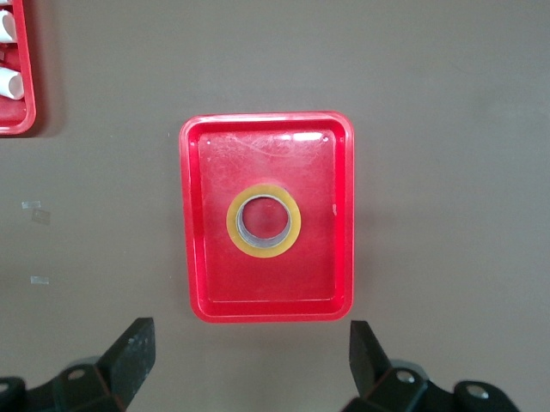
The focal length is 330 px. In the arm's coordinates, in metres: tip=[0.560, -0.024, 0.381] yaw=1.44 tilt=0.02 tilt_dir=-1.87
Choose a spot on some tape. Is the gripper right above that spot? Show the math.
Tape: at (256, 246)
Going straight down, the gripper lands at: (273, 217)
Gap right in the picture ≈ -0.025 m
Gap up in the picture ≈ -0.039 m
Picture right, in the arm's axes = (cos(yaw), sin(yaw)) = (cos(1.44), sin(1.44)) = (0.130, 0.991)
Picture up, in the arm's axes = (-sin(yaw), cos(yaw)) = (-0.991, 0.130)
Move = gap right * picture right + gap up * picture up = -0.025 * (0.130, 0.991) + (-0.039) * (-0.991, 0.130) = (0.035, -0.030) m
Target = tip + move = (0.560, -0.024) + (0.035, -0.030) = (0.595, -0.054) m
Length of the move = sqrt(0.035^2 + (-0.030)^2) = 0.046 m
Lined up (within 0.02 m)? 0.046 >= 0.02, so no
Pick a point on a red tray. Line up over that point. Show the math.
Red tray: at (285, 162)
Going straight down, the gripper lands at: (273, 217)
Gap right in the picture ≈ 0.021 m
Gap up in the picture ≈ 0.088 m
Picture right, in the arm's axes = (cos(yaw), sin(yaw)) = (cos(1.44), sin(1.44)) = (0.130, 0.991)
Picture up, in the arm's axes = (-sin(yaw), cos(yaw)) = (-0.991, 0.130)
Move = gap right * picture right + gap up * picture up = 0.021 * (0.130, 0.991) + 0.088 * (-0.991, 0.130) = (-0.084, 0.032) m
Target = tip + move = (0.560, -0.024) + (-0.084, 0.032) = (0.476, 0.008) m
Length of the move = sqrt((-0.084)^2 + 0.032^2) = 0.090 m
Lined up before the move (within 0.02 m)? 0.090 >= 0.02, so no
